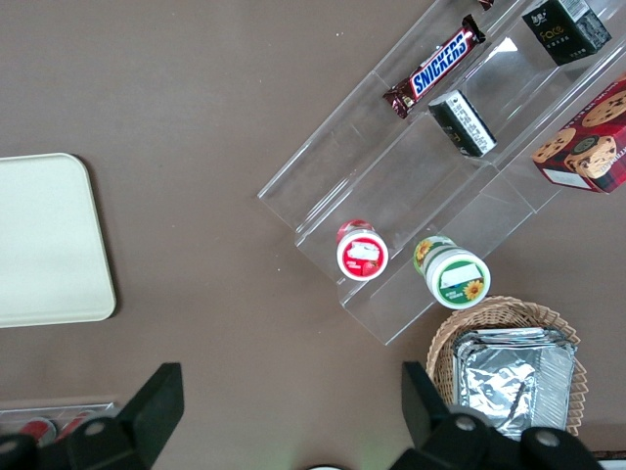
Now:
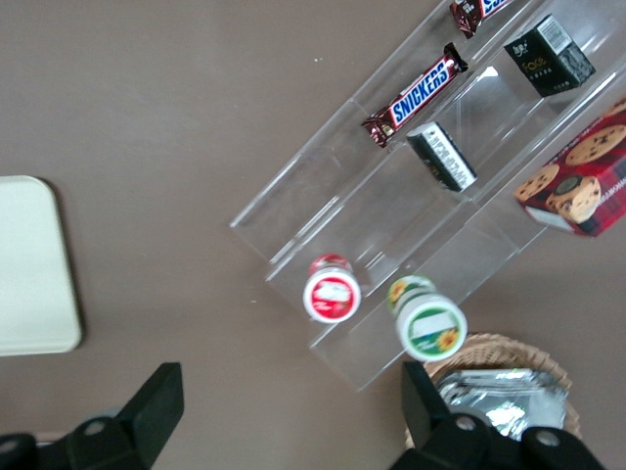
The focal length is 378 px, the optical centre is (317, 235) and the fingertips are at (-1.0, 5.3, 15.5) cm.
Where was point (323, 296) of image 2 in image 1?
[354, 255]
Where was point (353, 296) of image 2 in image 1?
[382, 255]
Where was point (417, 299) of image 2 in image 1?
[444, 253]
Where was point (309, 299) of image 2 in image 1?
[342, 258]
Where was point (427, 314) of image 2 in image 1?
[455, 266]
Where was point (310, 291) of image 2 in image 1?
[342, 251]
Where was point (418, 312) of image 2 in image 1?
[446, 264]
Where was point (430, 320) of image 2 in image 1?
[458, 272]
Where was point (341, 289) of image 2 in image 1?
[371, 249]
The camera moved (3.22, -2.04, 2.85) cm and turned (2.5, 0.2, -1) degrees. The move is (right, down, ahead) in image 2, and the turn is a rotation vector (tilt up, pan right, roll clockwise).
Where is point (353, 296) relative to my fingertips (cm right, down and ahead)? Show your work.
Same point in image 1: (382, 255)
Lens distortion: small
Without the rotation = (382, 255) rotated by (-2.5, -0.2, 1) degrees = (380, 273)
Parallax in x = 380 − 353 = 27 px
Pixels from centre = 380 − 317 = 63 px
Depth = (focal length × move right − pixels from centre × move ahead) / parallax = (378 × 3.22 − 63 × 2.85) / 27 = (1217.16 − 179.55) / 27 = 1037.61 / 27 = 38.4 cm
Right of the camera = (x − centre x) × depth / focal length = (353 − 317) × 38.4 / 378 = 3.7 cm
Down from the camera = (y − centre y) × depth / focal length = (296 − 235) × 38.4 / 378 = 6.2 cm
Offset = (right, down, depth) − fingertips = (3.7, 6.2, 38.4) − (-1.0, 5.3, 15.5) = (4.7, 0.9, 22.9) cm
If I closed now, would that point be between the fingertips? no
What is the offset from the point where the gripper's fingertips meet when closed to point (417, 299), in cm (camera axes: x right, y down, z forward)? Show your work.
Same point in image 1: (444, 253)
Lens distortion: small
Without the rotation = (444, 253) rotated by (-2.5, -0.2, 1) degrees = (442, 272)
Parallax in y = 272 − 299 = -27 px
Pixels from centre = 272 − 235 = 37 px
Depth = (focal length × move down − pixels from centre × move ahead) / parallax = (378 × (-2.04) − 37 × 2.85) / (-27) = (-771.12 − 105.45) / (-27) = -876.57 / (-27) = 32.5 cm
Right of the camera = (x − centre x) × depth / focal length = (417 − 317) × 32.5 / 378 = 8.6 cm
Down from the camera = (y − centre y) × depth / focal length = (299 − 235) × 32.5 / 378 = 5.5 cm
Offset = (right, down, depth) − fingertips = (8.6, 5.5, 32.5) − (-1.0, 5.3, 15.5) = (9.6, 0.2, 17.0) cm
If I closed now, would that point be between the fingertips? no
